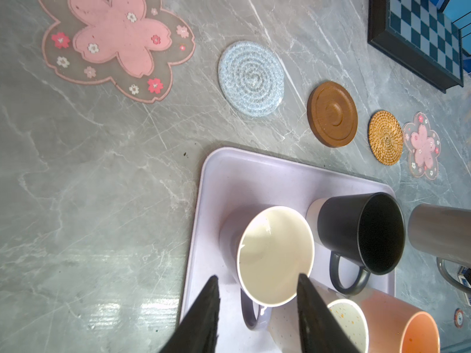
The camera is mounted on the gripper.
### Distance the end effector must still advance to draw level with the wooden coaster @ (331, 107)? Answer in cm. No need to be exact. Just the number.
30

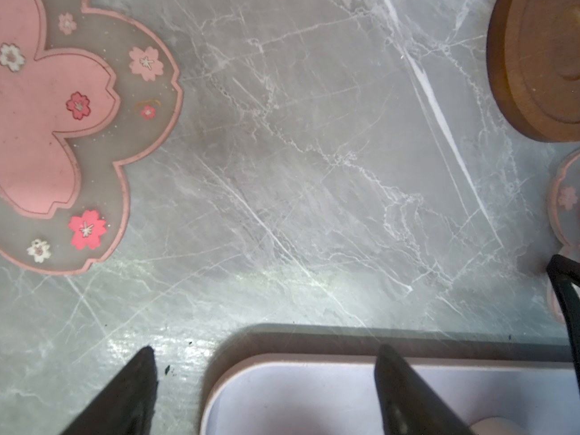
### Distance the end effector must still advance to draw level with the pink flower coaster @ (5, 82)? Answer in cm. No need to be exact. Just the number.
8

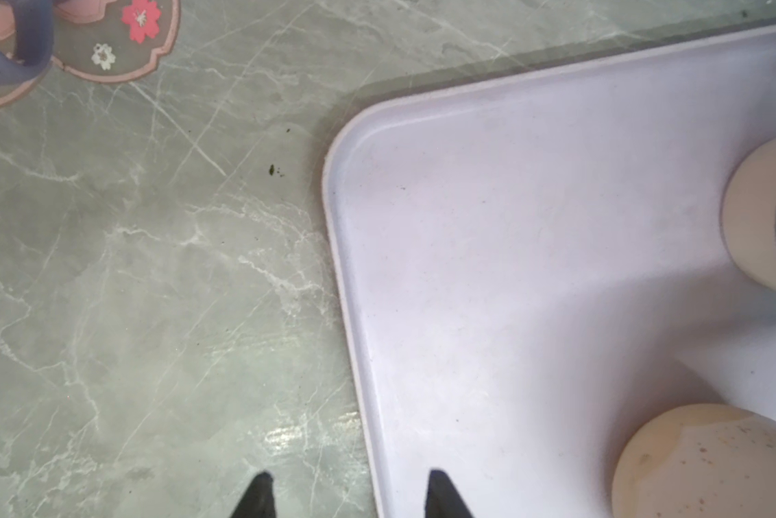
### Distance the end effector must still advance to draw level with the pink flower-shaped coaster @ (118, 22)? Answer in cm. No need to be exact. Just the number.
16

